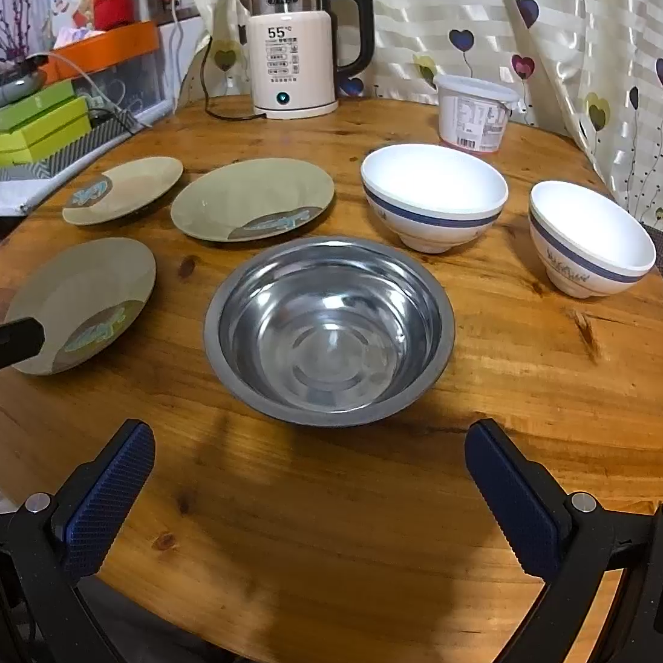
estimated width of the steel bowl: 0.129 m
